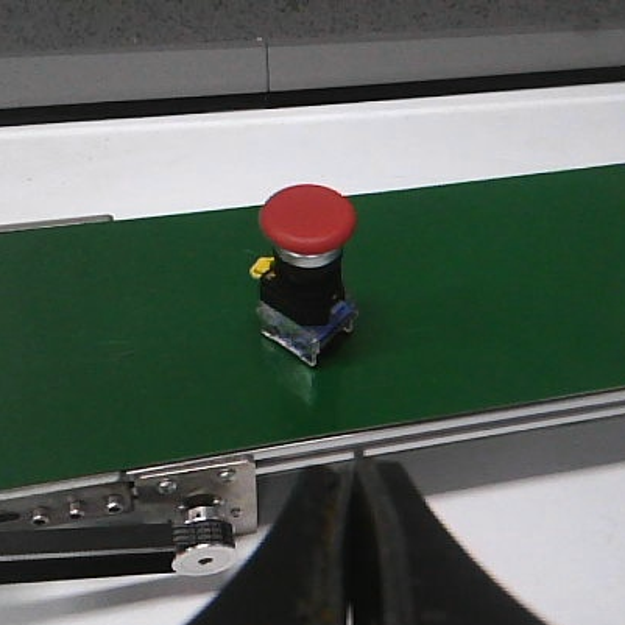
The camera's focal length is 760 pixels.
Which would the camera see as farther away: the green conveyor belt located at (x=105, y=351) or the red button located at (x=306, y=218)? That would be the green conveyor belt.
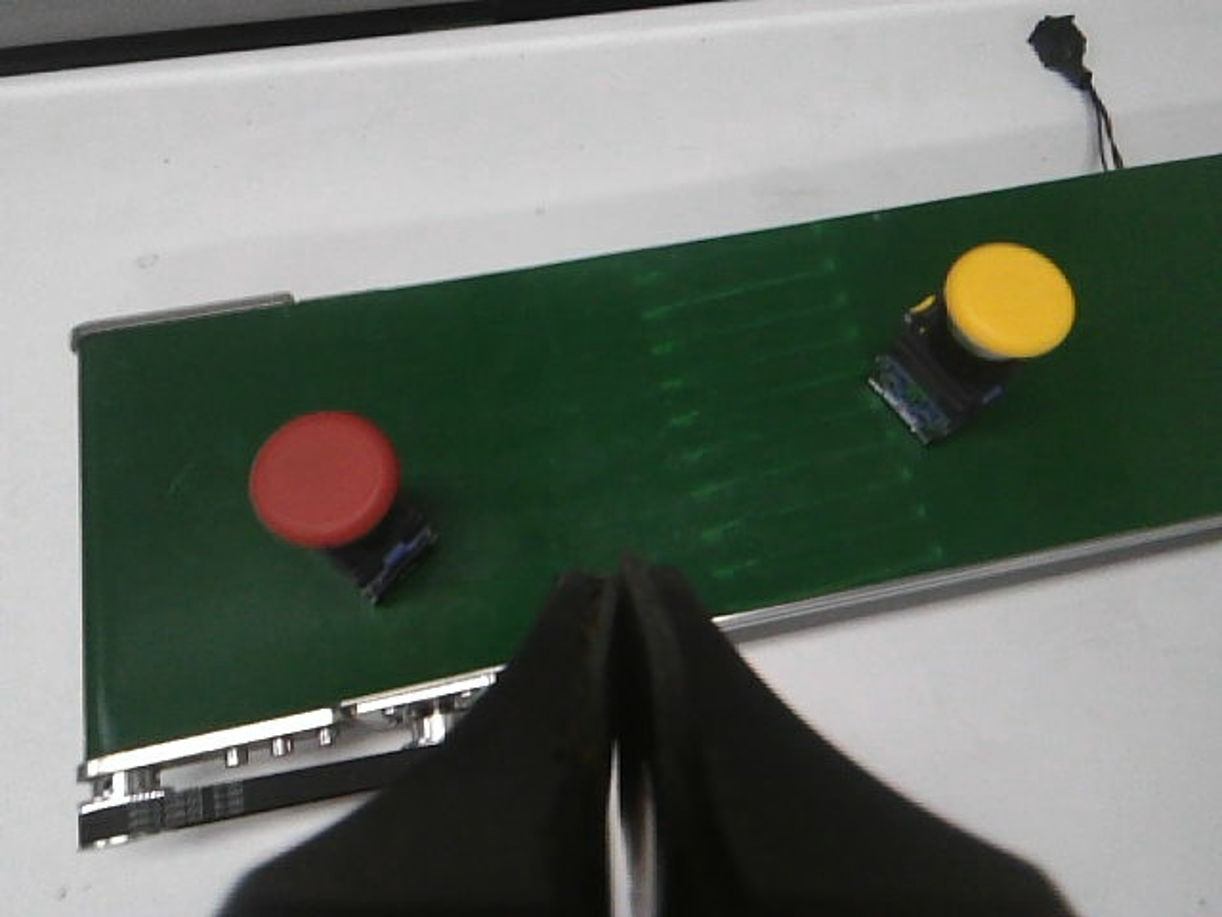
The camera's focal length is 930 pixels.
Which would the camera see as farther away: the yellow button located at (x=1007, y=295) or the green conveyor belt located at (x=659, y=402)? That would be the green conveyor belt.
